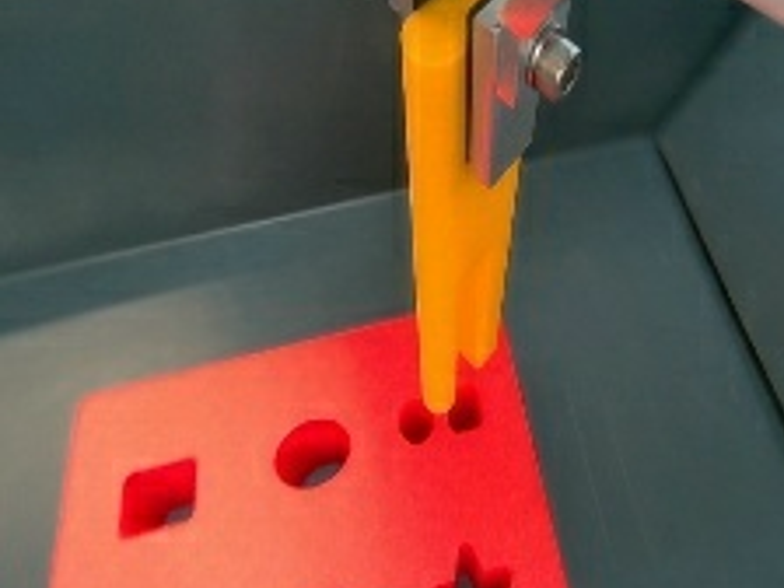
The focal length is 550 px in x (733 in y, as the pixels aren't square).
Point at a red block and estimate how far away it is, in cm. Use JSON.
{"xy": [204, 533], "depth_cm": 25.4}
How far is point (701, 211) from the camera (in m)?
0.386
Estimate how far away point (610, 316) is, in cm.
36.2
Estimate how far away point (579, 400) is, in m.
0.335
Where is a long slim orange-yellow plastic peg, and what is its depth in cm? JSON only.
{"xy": [463, 225], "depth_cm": 16.6}
